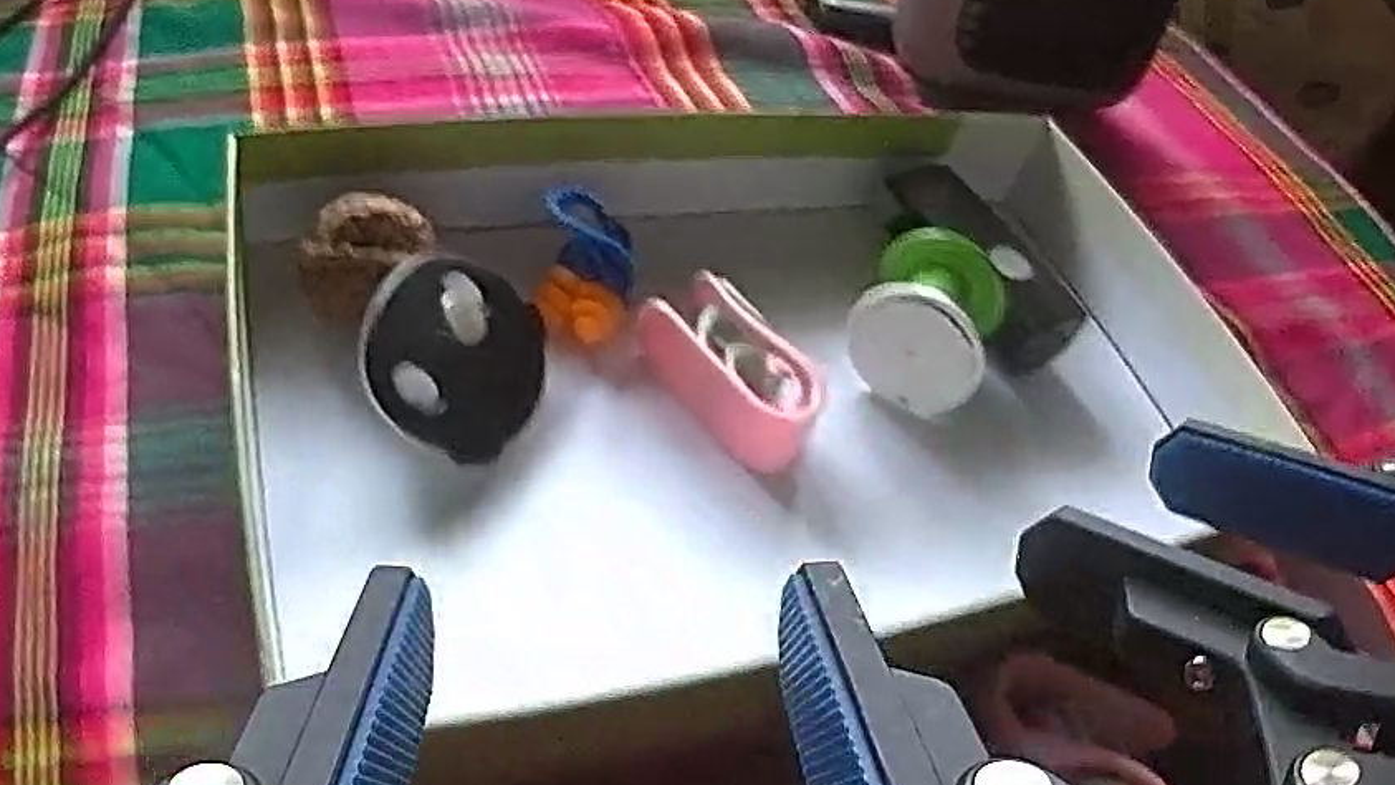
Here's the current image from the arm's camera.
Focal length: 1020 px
Determine whether the pink clip is narrower than 0.013 meters. Answer yes or no.
no
how far away is the pink clip from the camera in this shot
Give it in metres.
0.230 meters
Measure the pink clip for me, longest side. Give it in metres.
0.045 meters
